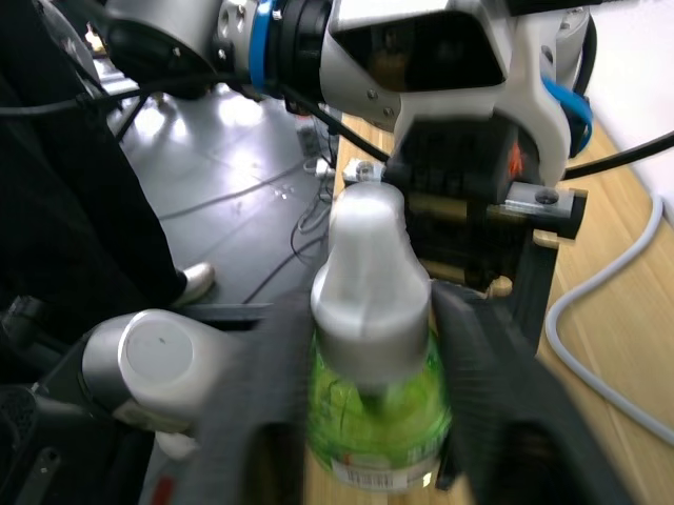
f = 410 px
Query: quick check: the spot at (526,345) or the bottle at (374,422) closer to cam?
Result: the spot at (526,345)
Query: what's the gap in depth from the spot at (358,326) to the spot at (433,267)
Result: 6.8 cm
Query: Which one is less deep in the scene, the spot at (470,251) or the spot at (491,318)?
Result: the spot at (491,318)
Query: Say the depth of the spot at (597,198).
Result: 39.0 cm
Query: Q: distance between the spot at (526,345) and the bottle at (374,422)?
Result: 4.0 cm
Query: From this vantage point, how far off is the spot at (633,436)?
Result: 25.2 cm
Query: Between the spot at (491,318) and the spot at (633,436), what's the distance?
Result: 25.3 cm
